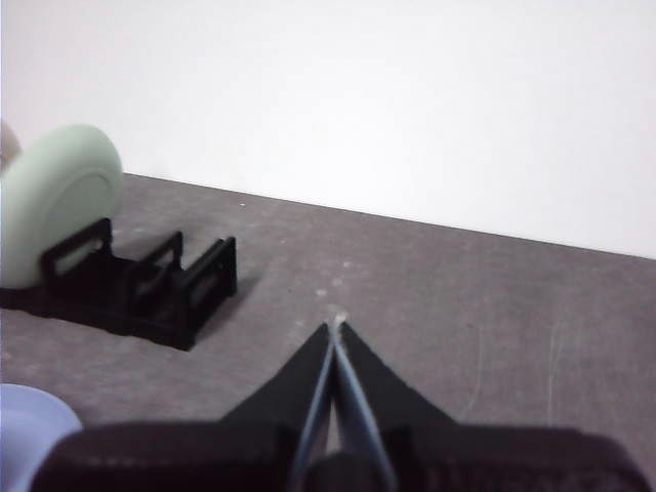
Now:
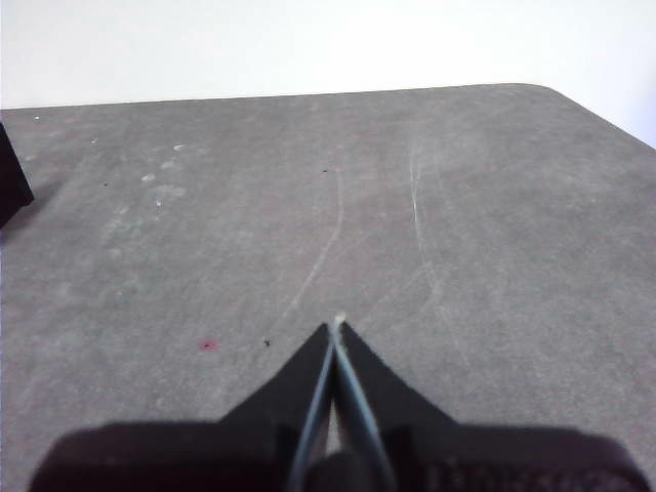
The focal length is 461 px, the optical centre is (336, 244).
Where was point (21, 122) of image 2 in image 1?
[230, 206]
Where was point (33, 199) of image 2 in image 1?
[236, 292]
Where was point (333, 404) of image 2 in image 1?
on the gripper
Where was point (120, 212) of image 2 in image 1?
[297, 323]
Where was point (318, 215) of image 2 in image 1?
[457, 376]
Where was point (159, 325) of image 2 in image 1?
hidden
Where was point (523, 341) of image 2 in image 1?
out of view
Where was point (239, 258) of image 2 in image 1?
hidden
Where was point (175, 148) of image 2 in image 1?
[345, 264]
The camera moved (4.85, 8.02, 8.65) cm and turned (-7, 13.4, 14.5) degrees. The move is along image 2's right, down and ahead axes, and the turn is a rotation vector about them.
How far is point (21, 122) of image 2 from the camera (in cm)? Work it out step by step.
Match in image 1: (230, 206)
Lens distortion: small
Corrected for the turn = (230, 206) rotated by (7, -13.4, -14.5) degrees = (91, 188)
Parallax in x = 91 - 21 = 70 px
Pixels from centre = 91 - 336 = -245 px
Depth = (focal length * move right - pixels from centre * move ahead) / parallax = (461 * 4.85 - (-245) * 8.65) / 70 = (2235.85 - (-2119.25)) / 70 = 4355.1 / 70 = 62.2 cm
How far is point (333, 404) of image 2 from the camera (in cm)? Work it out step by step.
Match in image 1: it moves with the camera, so can't triangulate
Depth ≈ 12.0 cm
